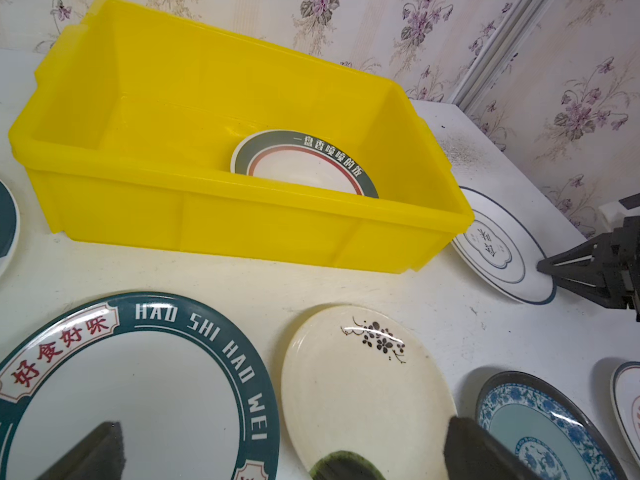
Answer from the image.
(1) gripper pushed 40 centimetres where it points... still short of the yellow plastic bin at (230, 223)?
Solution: Nope.
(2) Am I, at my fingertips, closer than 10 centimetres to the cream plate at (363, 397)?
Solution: Nope.
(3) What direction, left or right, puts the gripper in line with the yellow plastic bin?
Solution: Left!
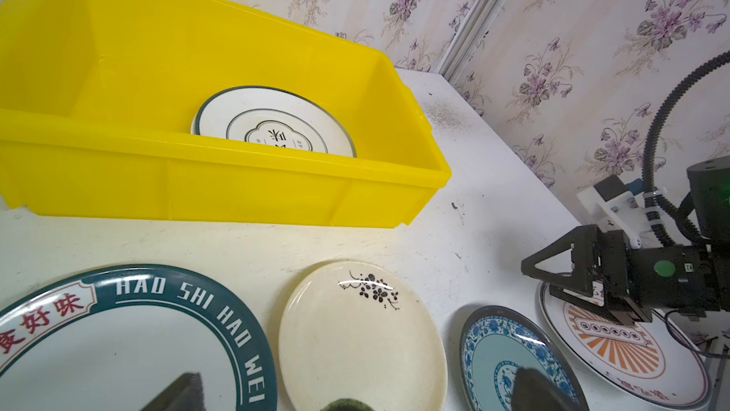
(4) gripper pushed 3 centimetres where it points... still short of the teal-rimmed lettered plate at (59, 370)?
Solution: Yep.
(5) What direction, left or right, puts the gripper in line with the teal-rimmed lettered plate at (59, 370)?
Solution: Left!
